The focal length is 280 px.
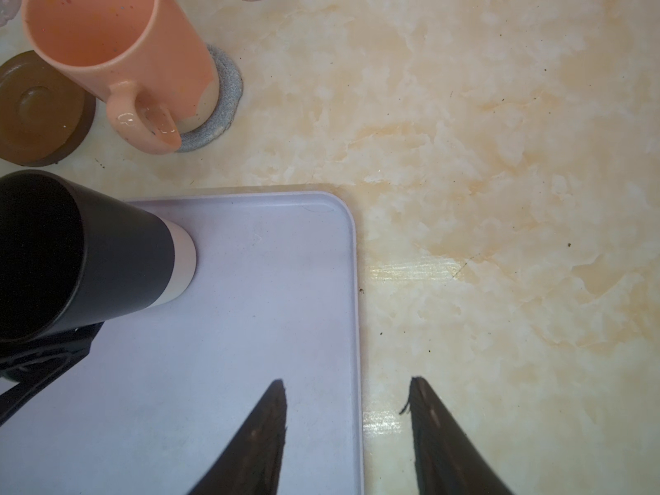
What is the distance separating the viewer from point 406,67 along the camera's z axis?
256mm

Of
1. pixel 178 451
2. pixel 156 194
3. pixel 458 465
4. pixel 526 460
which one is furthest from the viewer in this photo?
pixel 156 194

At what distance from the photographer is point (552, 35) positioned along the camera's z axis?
243 mm

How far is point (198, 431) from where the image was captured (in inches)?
9.73

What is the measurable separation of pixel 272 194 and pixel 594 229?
281 millimetres

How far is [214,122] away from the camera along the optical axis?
0.871 feet

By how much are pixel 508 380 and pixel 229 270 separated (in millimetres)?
254

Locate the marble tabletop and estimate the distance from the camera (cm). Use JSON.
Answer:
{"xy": [525, 214], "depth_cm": 23.4}

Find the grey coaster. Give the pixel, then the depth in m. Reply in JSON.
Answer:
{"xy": [226, 103], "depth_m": 0.266}

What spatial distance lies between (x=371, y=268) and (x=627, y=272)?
8.49 inches

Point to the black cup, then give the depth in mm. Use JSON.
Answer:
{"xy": [119, 256], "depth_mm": 171}

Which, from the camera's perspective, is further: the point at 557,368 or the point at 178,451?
the point at 178,451

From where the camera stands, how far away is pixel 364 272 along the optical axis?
245mm

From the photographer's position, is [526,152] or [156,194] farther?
[156,194]

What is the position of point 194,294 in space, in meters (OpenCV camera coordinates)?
(-0.120, 0.039, 0.258)

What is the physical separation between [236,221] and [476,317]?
0.23m

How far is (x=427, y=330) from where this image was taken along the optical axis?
0.23 meters

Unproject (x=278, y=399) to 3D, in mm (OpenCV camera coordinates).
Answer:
(-15, 43, 88)

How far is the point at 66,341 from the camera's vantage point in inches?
7.39

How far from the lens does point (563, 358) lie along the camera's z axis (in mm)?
222
